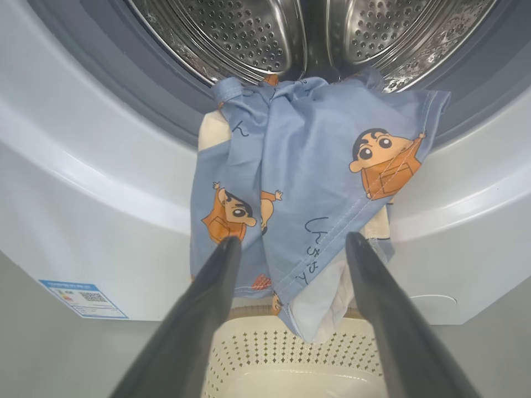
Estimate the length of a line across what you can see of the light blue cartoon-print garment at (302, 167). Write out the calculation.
Physical span ≈ 19.8 cm
Edges: (255, 297), (334, 83)
Apparent span = sqrt((334 - 255)^2 + (297 - 83)^2) = 228 px
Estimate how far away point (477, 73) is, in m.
0.180
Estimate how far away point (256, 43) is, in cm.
46.9
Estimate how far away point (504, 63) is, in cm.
16.5
